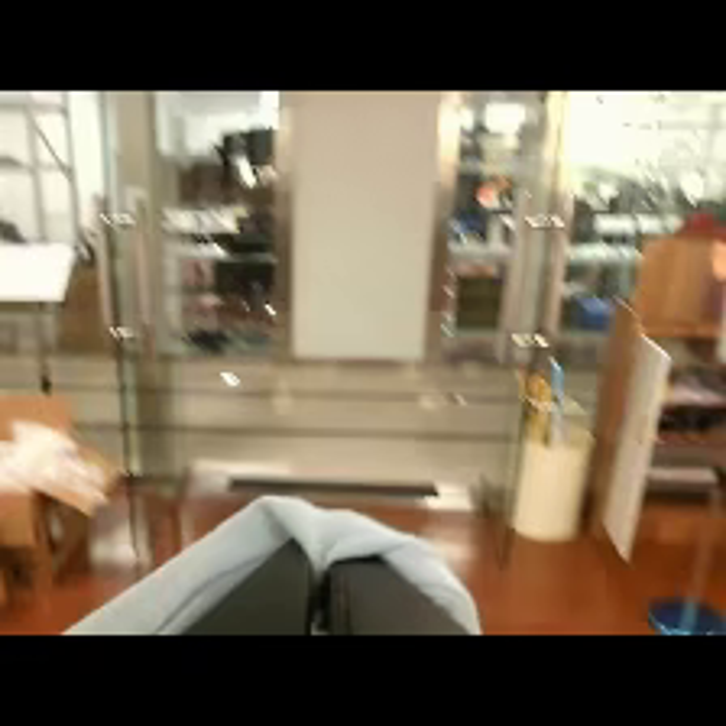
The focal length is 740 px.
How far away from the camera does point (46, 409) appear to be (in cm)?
272.9
